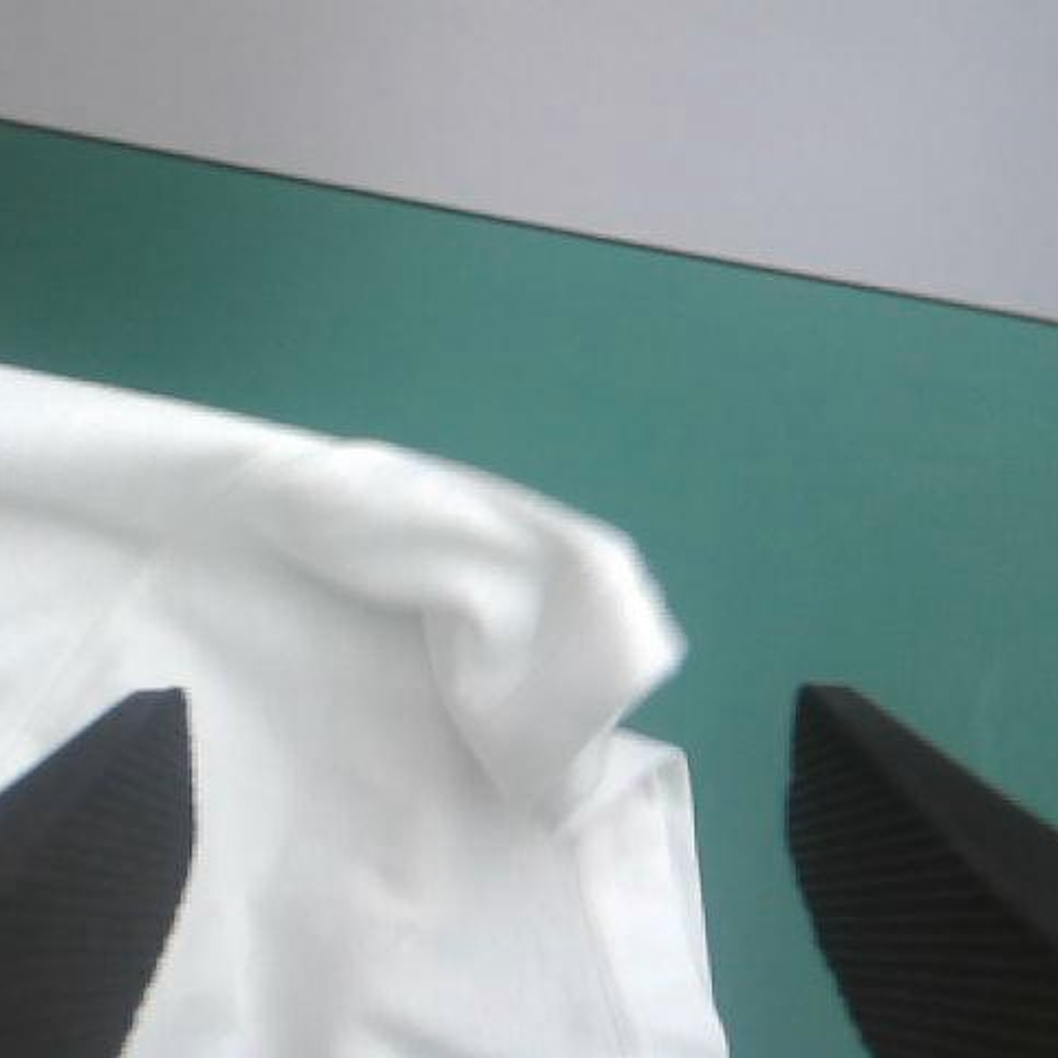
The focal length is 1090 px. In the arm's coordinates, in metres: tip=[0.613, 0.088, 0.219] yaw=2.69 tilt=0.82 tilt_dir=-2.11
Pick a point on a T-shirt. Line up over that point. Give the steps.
T-shirt: at (441, 865)
Going straight down, the gripper lands at: (412, 887)
Gap right in the picture ≈ 0.006 m
Gap up in the picture ≈ 0.005 m
Picture right, in the arm's axes = (cos(yaw), sin(yaw)) = (cos(2.69), sin(2.69)) = (-0.900, 0.436)
Picture up, in the arm's axes = (-sin(yaw), cos(yaw)) = (-0.436, -0.900)
Move = gap right × picture right + gap up × picture up = 0.006 × (-0.900, 0.436) + 0.005 × (-0.436, -0.900) = (-0.008, -0.002) m
Goal = tip + move = (0.613, 0.088) + (-0.008, -0.002) = (0.605, 0.086) m
Distance to move = √((-0.008)² + (-0.002)²) = 0.008 m
Lined up to begin with (within 0.02 m)? 0.008 < 0.02, so yes
